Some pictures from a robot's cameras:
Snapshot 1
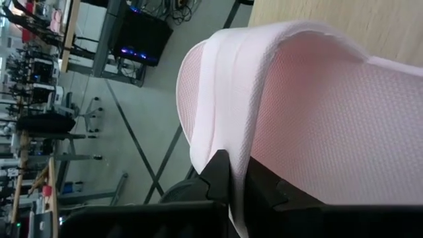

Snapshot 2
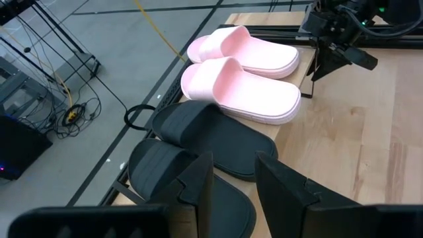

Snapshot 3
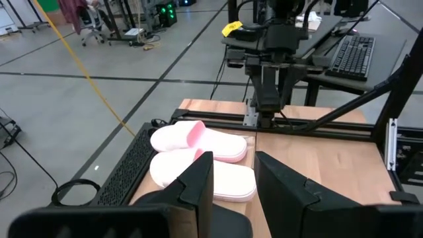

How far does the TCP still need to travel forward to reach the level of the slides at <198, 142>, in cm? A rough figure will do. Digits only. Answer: 40
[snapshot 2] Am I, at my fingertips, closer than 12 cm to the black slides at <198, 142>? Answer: nope
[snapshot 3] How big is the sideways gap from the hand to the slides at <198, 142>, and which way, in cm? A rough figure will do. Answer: left 5
